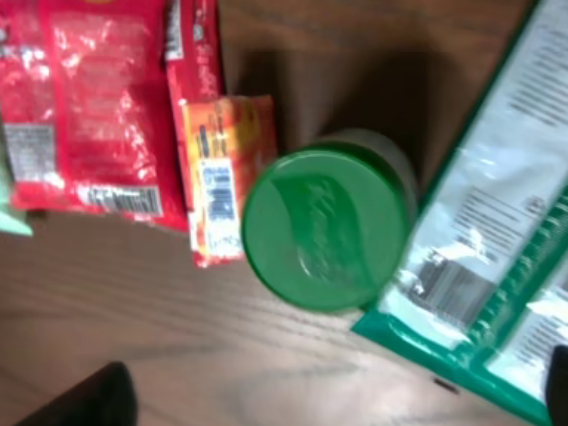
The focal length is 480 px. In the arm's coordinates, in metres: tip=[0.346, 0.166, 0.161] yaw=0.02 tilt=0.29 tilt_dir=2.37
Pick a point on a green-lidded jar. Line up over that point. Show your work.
Green-lidded jar: pixel (330, 207)
Where the gripper would land: (378, 264)
Offset right in the image ≈ -0.019 m
Offset up in the image ≈ 0.021 m
Image right, in the arm's axes = (cos(yaw), sin(yaw)) = (cos(0.02), sin(0.02)) = (1.000, 0.020)
Image up, in the arm's axes = (-sin(yaw), cos(yaw)) = (-0.020, 1.000)
Move = offset right × image right + offset up × image up = -0.019 × (1.000, 0.020) + 0.021 × (-0.020, 1.000) = (-0.019, 0.021) m
New position = tip + move = (0.346, 0.166) + (-0.019, 0.021) = (0.327, 0.187) m
Distance to move = √((-0.019)² + 0.021²) = 0.028 m
Lined up already (within 0.02 m)? 0.028 ≥ 0.02, so no
